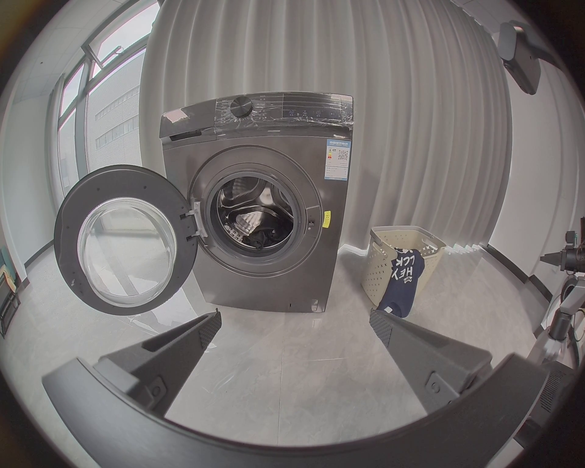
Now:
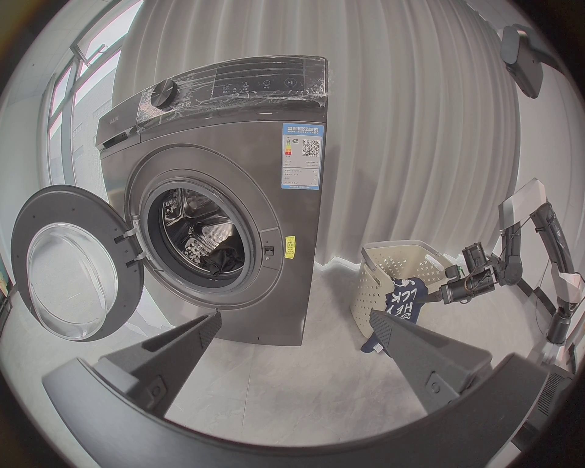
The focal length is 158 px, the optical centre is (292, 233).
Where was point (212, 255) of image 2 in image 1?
[253, 235]
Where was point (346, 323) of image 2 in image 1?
[359, 295]
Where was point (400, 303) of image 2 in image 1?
[403, 267]
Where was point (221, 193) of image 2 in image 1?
[281, 181]
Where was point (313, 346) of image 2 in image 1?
[334, 313]
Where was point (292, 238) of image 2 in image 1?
[329, 212]
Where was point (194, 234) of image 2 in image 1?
[229, 222]
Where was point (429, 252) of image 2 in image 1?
[427, 236]
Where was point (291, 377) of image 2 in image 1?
[319, 337]
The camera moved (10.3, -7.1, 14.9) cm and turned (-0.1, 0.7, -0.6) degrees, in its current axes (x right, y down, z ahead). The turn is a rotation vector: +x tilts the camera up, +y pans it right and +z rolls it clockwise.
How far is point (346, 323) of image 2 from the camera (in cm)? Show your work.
Same point in image 1: (359, 295)
Lens distortion: too large to triangulate
Depth ≈ 64.5 cm
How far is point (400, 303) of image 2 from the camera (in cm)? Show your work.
Same point in image 1: (403, 267)
Lens distortion: too large to triangulate
Depth ≈ 37.9 cm
